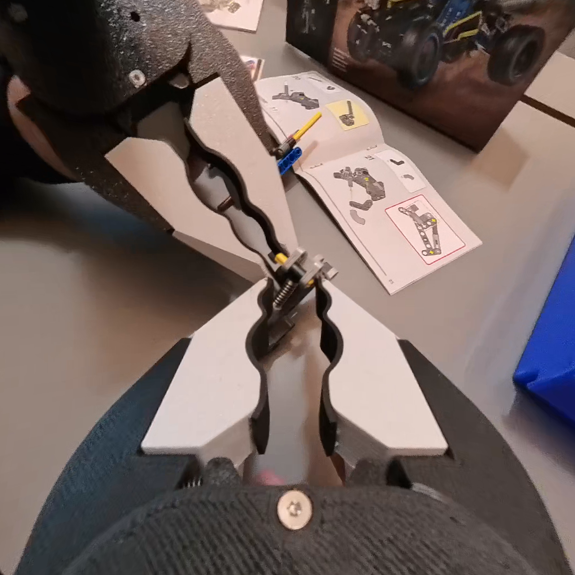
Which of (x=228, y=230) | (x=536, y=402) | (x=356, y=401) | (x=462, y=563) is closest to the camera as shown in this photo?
(x=462, y=563)

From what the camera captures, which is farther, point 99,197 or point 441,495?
point 99,197

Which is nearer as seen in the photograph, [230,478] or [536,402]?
[230,478]

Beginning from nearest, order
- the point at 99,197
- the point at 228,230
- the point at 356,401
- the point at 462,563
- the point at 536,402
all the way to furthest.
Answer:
1. the point at 462,563
2. the point at 356,401
3. the point at 228,230
4. the point at 536,402
5. the point at 99,197

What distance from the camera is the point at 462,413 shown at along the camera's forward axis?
0.220 feet

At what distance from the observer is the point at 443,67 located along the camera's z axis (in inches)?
10.79

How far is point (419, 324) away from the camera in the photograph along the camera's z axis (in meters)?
0.20

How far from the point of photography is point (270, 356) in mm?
179

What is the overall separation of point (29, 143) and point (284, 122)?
18.7 centimetres

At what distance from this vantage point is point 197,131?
0.14 m

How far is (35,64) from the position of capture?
12.0 centimetres

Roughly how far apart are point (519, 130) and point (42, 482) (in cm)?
50.0

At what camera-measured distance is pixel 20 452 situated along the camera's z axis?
0.14 m

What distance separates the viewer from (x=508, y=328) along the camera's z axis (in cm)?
20.4

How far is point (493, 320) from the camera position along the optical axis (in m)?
0.21

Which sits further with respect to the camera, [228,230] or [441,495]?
[228,230]

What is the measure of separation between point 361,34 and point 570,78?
1.061ft

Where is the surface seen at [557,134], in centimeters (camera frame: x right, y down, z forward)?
(30.3, -17.0, 33.2)

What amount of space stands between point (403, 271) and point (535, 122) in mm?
290

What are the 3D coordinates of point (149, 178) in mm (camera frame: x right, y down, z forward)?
(-61, -48, 136)

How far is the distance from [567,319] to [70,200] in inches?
13.55

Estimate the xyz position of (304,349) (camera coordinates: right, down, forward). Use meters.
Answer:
(0.011, 0.041, 0.184)

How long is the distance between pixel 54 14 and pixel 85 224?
12.3 centimetres
